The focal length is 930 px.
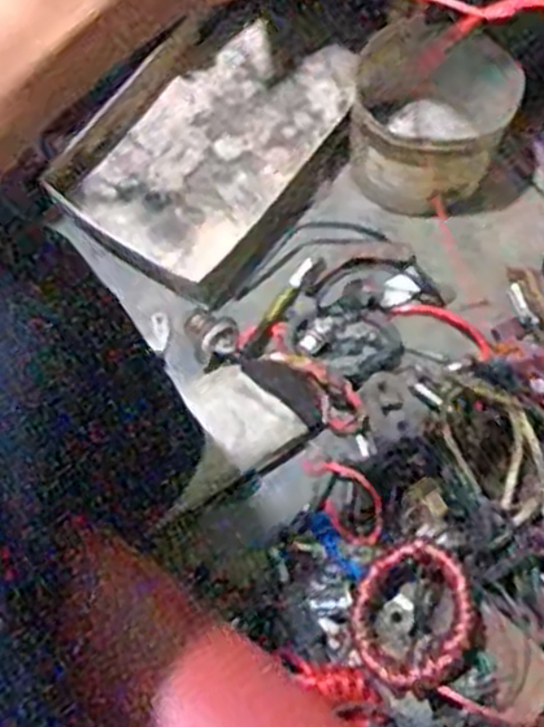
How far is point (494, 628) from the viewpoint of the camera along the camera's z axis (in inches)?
29.20

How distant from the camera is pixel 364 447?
82.5 cm

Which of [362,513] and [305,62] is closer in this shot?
[362,513]

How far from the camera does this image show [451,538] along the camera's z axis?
0.76 meters

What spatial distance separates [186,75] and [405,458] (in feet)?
1.57

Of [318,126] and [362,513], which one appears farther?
[318,126]

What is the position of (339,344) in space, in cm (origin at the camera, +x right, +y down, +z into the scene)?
(6.3, -1.8, 87.5)

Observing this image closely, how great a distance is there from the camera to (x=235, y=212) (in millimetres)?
932

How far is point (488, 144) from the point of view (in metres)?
0.82

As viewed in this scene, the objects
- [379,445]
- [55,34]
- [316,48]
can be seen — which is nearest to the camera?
[55,34]

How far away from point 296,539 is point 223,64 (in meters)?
0.51

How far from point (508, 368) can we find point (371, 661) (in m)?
0.28

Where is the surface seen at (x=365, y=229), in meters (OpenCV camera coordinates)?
(0.092, -0.133, 0.913)

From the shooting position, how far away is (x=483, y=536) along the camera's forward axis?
0.75 m

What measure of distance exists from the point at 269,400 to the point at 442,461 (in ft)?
0.53

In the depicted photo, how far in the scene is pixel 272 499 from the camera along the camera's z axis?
2.713 feet

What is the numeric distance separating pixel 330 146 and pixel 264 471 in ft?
1.02

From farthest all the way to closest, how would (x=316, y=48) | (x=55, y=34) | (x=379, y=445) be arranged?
(x=316, y=48)
(x=379, y=445)
(x=55, y=34)

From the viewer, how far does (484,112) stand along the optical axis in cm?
90.3

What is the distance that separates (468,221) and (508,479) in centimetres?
28.2

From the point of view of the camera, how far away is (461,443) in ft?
2.59

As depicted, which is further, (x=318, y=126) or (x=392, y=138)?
(x=318, y=126)

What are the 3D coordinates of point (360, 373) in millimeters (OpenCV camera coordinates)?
(82, 8, 864)
